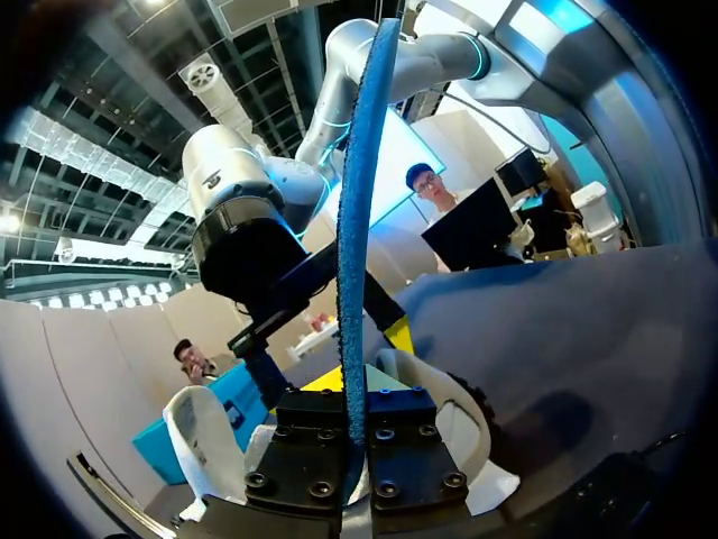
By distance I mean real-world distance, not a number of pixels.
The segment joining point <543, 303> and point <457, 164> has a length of 94 inches.
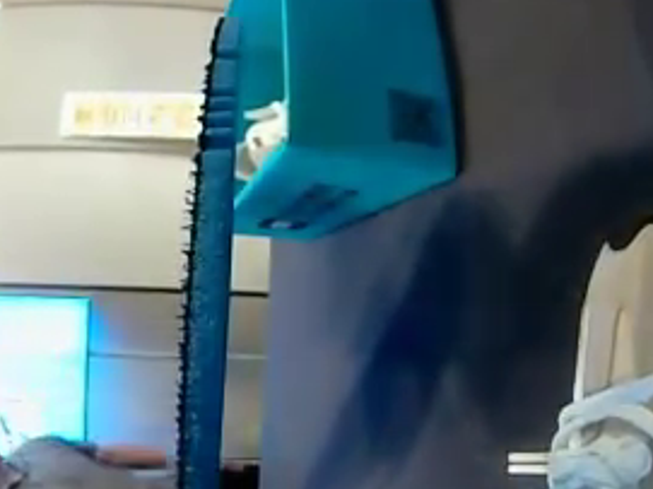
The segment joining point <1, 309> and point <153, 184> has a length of 32 inches.
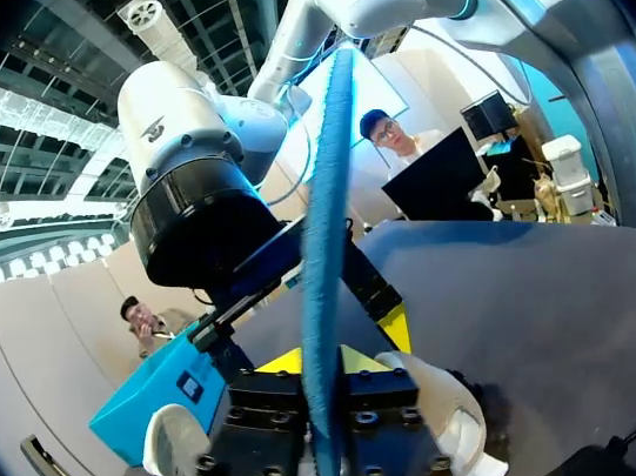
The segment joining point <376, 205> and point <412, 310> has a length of 72 inches.
